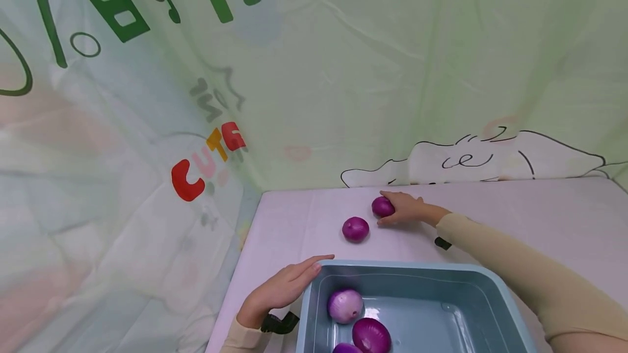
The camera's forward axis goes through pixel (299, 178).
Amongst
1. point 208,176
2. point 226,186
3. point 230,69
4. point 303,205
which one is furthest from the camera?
point 303,205

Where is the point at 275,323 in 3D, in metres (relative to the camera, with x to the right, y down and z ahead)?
(-0.044, 0.300, 0.437)

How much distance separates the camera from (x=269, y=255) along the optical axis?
0.70m

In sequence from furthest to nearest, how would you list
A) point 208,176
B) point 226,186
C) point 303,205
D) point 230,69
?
1. point 303,205
2. point 226,186
3. point 208,176
4. point 230,69

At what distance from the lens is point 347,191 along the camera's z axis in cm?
81.6

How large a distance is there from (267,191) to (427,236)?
22.08 inches

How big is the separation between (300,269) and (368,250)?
0.26 m

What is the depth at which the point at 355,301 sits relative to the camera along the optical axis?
494 millimetres

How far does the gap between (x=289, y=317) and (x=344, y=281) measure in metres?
0.17

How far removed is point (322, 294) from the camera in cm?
48.1

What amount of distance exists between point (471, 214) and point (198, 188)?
72.4 centimetres

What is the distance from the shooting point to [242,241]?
749 millimetres

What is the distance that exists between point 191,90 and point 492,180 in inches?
34.69

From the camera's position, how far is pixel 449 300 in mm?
499

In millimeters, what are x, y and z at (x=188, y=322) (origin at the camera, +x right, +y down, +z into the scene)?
(-242, 350, 513)

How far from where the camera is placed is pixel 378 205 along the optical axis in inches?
27.02

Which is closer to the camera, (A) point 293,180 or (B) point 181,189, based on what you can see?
(B) point 181,189

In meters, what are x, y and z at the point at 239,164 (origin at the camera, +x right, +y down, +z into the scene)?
(-0.191, -0.045, 0.746)

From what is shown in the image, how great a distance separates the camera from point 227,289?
0.66 metres

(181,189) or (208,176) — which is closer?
(181,189)

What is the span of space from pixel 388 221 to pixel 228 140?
524 millimetres

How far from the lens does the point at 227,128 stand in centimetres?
67.3
